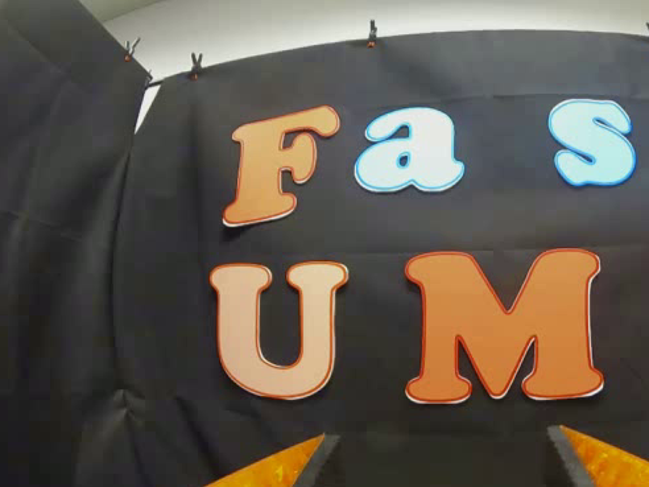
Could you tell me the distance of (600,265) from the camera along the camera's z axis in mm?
648

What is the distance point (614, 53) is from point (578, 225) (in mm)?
596

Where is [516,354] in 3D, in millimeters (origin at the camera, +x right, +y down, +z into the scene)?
(328, 225, 660)

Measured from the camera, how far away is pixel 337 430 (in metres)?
0.748

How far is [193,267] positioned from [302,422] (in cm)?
46.4

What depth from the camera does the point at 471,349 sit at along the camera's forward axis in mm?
694

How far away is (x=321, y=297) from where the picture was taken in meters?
0.813

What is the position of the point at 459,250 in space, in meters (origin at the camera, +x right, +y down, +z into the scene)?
(0.252, 0.014, 0.759)

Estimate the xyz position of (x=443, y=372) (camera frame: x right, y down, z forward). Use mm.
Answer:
(205, 265, 701)

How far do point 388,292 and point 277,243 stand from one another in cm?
27.1

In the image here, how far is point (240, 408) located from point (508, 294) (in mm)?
609

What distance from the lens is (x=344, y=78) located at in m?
1.033

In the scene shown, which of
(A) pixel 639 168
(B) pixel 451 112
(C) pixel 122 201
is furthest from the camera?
(C) pixel 122 201

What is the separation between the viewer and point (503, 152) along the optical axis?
79.9 cm

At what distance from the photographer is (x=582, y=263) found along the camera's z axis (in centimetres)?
66.2

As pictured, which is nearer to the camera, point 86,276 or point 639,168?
point 639,168

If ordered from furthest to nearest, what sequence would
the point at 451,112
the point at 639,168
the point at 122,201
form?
1. the point at 122,201
2. the point at 451,112
3. the point at 639,168

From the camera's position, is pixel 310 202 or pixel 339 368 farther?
pixel 310 202

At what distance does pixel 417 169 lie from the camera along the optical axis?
2.795 ft

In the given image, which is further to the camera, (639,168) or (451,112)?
(451,112)

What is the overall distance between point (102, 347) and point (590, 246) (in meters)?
1.067

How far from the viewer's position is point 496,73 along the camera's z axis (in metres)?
0.887

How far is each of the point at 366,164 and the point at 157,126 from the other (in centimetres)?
67.3
